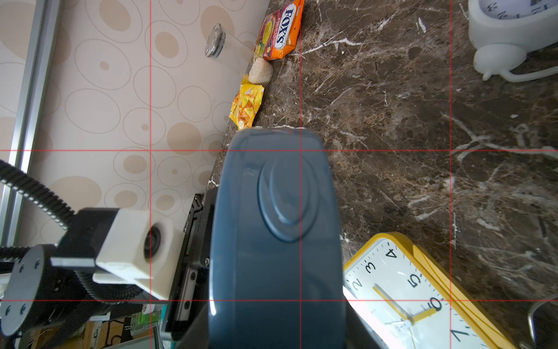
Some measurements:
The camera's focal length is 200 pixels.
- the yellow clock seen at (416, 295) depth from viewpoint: 20 centimeters.
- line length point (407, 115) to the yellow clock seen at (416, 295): 20 centimeters.
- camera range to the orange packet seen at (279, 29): 46 centimeters.
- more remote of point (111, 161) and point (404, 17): Point (111, 161).
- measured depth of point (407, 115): 26 centimeters.
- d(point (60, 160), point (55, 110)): 12 centimeters.
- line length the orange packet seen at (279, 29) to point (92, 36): 43 centimeters.
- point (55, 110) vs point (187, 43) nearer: Point (55, 110).
